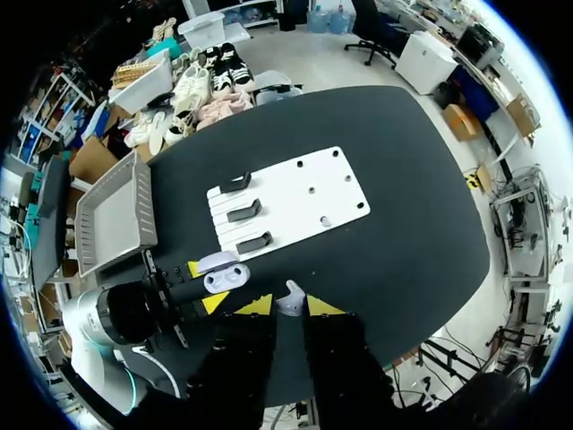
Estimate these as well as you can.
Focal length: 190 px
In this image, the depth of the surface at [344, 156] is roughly 38.0 cm.
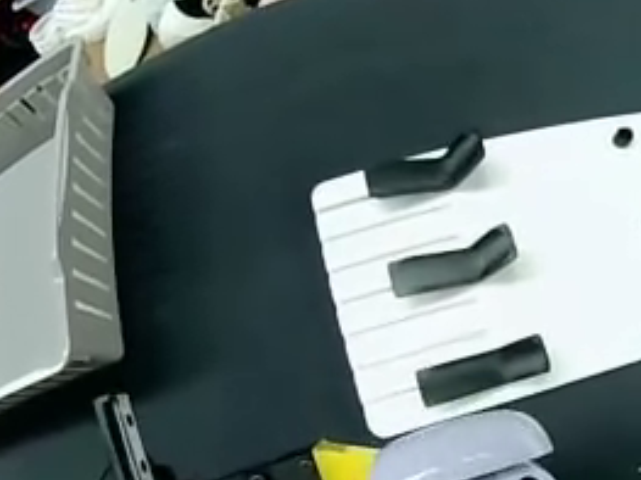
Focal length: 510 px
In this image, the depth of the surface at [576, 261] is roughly 27.6 cm.
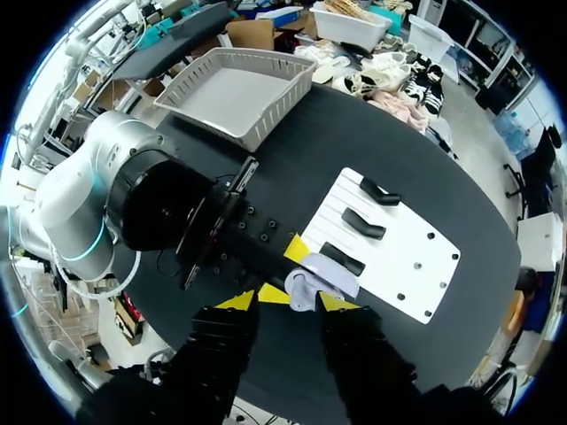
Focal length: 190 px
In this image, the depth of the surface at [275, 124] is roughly 33.1 cm.
